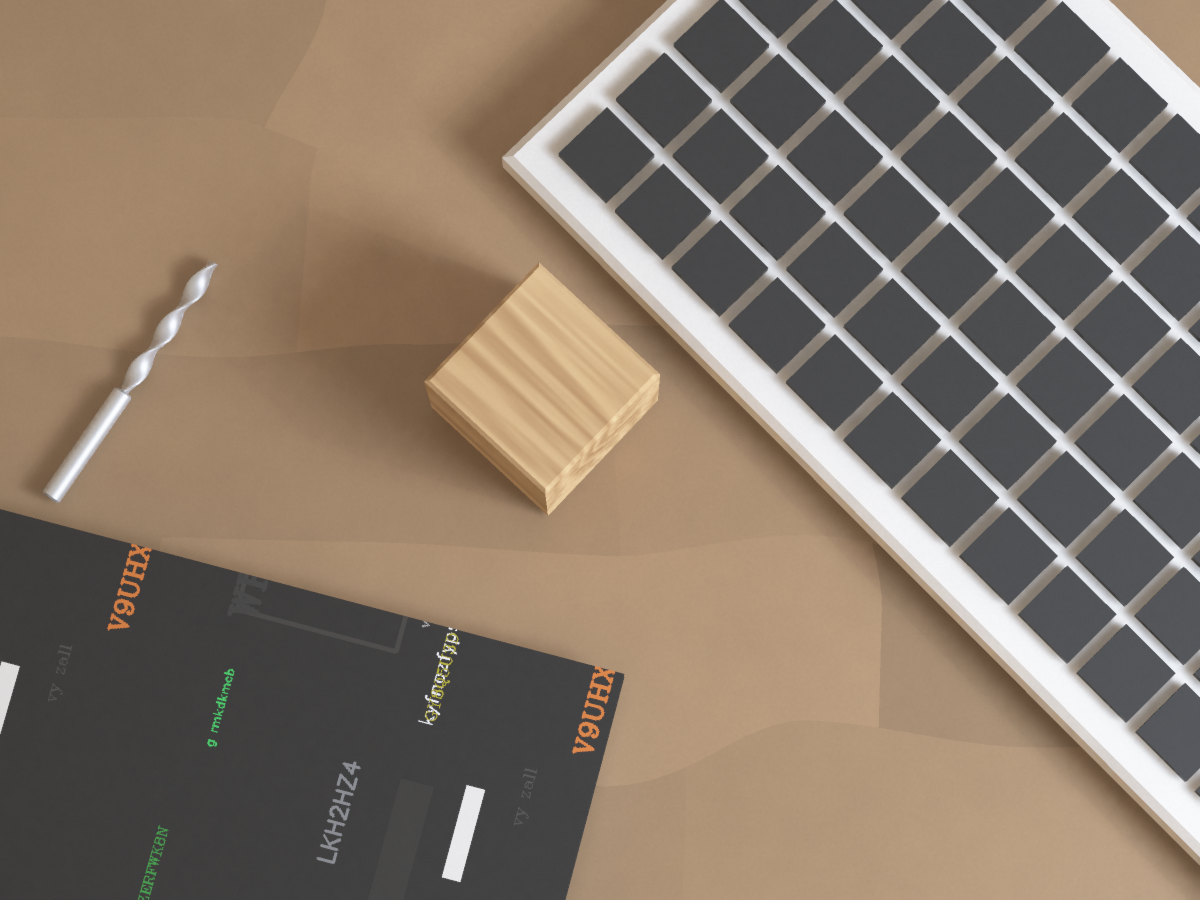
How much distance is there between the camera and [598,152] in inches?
33.17

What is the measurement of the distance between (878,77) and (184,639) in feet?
0.687

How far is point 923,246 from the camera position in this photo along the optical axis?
842 mm

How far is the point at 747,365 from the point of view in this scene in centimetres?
83.8

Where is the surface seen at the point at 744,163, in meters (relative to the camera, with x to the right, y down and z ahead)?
(0.034, -0.067, 0.842)

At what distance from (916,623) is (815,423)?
53 mm

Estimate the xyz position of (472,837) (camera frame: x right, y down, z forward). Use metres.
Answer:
(-0.029, 0.089, 0.826)

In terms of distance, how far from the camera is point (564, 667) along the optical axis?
831 mm

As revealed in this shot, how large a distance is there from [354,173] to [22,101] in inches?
3.23

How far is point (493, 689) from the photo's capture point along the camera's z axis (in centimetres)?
83.1

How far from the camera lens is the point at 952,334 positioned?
839 millimetres

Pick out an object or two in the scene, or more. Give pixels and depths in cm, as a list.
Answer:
- cube (543, 388): 81.3 cm

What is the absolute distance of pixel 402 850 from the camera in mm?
825

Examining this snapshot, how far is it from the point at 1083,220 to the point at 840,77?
0.217 ft

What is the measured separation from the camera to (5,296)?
85.5cm
